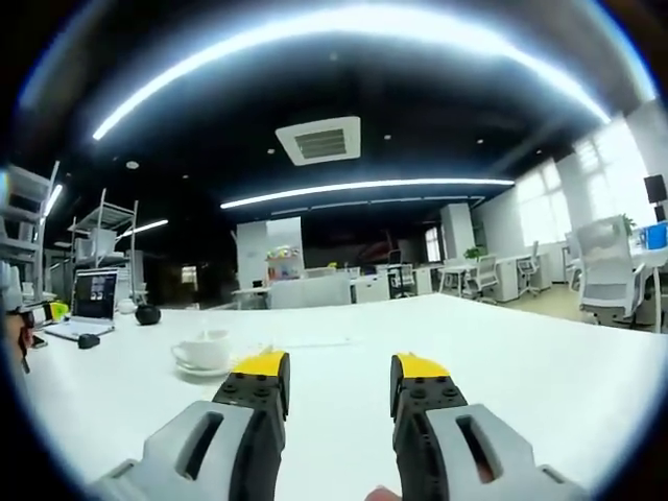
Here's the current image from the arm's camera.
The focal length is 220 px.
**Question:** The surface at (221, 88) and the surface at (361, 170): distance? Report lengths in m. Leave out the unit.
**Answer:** 2.54

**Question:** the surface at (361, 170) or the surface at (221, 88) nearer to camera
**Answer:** surface at (221, 88)

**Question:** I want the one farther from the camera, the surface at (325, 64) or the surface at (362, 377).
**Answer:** surface at (325, 64)

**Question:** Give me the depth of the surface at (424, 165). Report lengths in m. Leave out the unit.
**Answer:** 3.38

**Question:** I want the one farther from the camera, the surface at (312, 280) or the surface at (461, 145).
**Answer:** surface at (461, 145)

